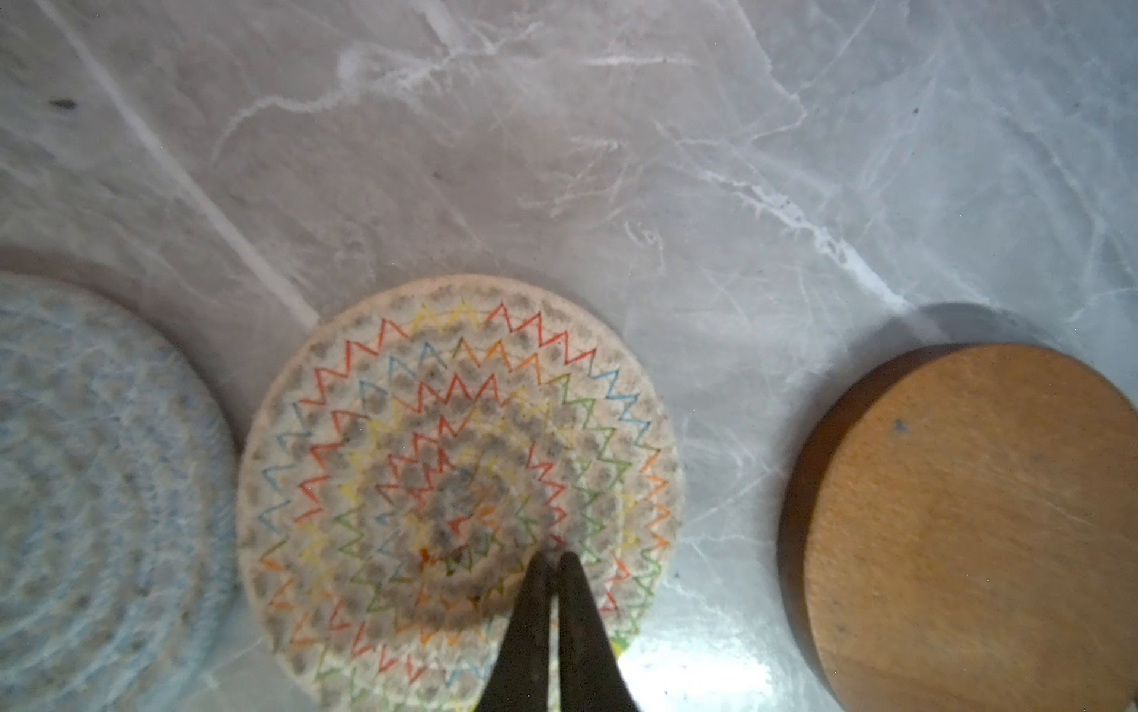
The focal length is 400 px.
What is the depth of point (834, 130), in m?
0.110
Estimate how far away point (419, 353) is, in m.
0.093
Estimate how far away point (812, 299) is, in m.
0.110
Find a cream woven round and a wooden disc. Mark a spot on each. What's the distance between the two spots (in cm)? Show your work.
Cream woven round: pixel (460, 436), depth ≈ 9.5 cm
Wooden disc: pixel (962, 512), depth ≈ 10.2 cm
Difference across the image ≈ 12.9 cm
Depth difference = 10.2 - 9.5 = 0.7 cm
Distance = sqrt(difference across the image^2 + depth difference^2) = sqrt(12.9^2 + 0.7^2) = 12.9 cm
